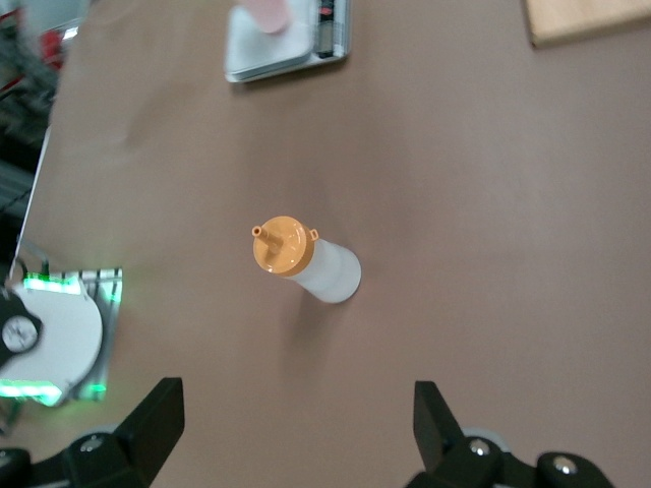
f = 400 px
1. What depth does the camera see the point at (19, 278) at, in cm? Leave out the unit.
65.6
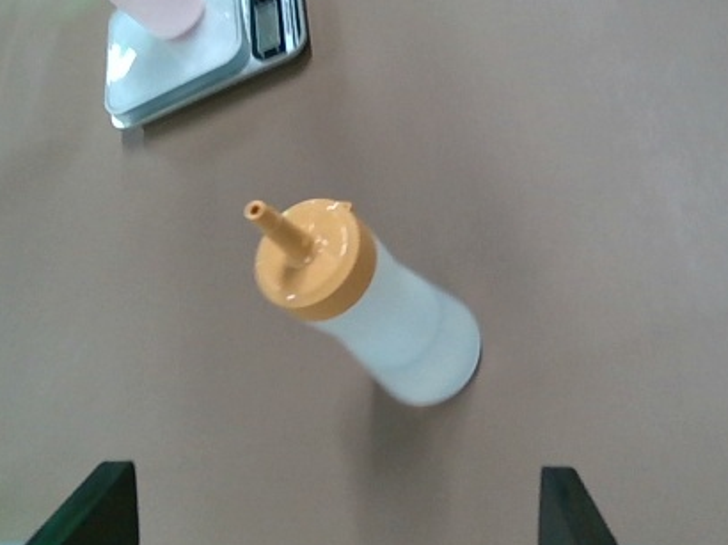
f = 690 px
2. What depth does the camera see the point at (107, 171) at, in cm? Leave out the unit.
64.0
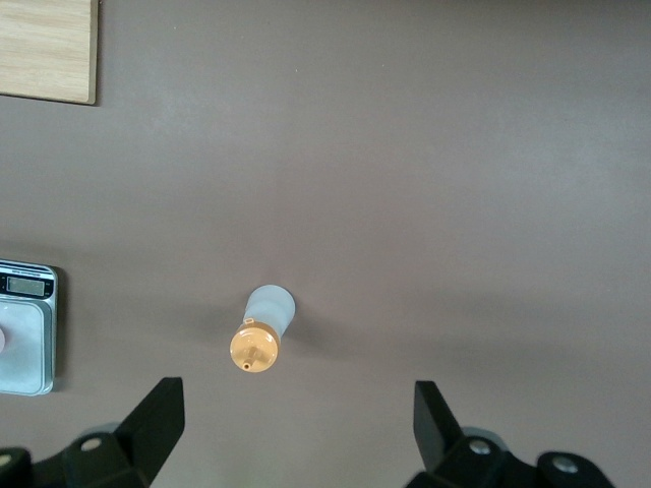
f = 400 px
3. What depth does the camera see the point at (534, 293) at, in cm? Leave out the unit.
57.1
